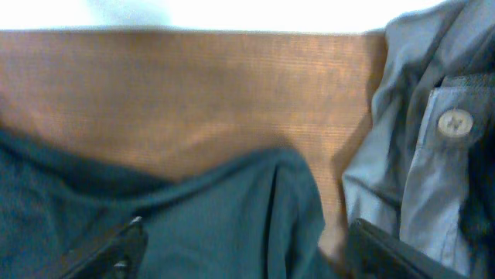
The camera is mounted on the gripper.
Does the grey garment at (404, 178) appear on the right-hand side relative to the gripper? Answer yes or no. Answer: yes
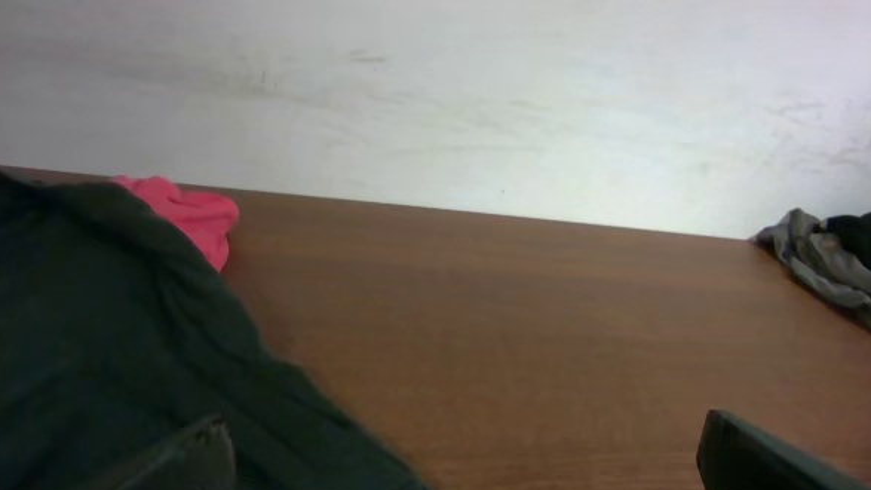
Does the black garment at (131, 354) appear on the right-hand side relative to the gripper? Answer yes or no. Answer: no
